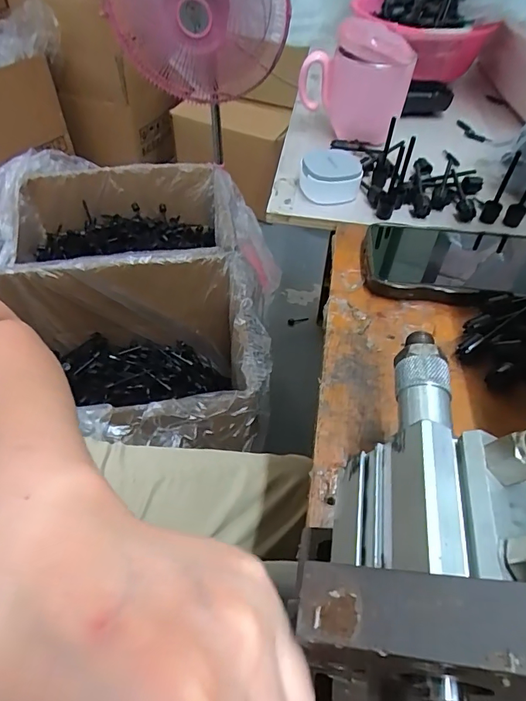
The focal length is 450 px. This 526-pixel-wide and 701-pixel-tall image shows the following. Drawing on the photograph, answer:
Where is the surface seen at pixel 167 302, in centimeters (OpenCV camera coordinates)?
(-17.5, -8.8, 81.5)

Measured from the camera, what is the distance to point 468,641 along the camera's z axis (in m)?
0.105

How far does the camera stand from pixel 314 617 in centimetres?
11.7

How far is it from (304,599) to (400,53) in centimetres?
45.1

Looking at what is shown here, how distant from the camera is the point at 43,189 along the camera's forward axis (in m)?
0.958

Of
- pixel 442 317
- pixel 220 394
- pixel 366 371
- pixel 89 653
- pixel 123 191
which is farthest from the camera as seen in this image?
pixel 123 191

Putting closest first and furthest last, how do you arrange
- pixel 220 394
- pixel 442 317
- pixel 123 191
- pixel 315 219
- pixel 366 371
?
pixel 366 371 → pixel 442 317 → pixel 315 219 → pixel 220 394 → pixel 123 191

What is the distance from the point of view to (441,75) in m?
0.572

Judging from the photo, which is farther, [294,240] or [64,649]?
[294,240]

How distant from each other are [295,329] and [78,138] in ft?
4.260

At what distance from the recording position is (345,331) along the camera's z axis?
30.9cm

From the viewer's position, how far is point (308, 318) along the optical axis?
4.199ft

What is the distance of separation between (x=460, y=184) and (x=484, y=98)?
0.261 m

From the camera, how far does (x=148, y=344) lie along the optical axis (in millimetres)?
880

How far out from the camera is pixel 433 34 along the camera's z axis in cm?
52.7

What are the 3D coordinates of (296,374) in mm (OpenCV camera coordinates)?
(91, 67, 1226)

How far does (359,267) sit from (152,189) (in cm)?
77.3

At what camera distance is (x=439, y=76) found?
0.570m

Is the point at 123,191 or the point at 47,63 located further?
the point at 47,63

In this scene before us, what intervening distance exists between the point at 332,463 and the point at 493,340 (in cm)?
13.8

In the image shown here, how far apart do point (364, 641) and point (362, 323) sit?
22.7cm

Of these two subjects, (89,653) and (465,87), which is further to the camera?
(465,87)

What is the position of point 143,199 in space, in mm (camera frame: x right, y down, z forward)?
(-269, -341, 1005)
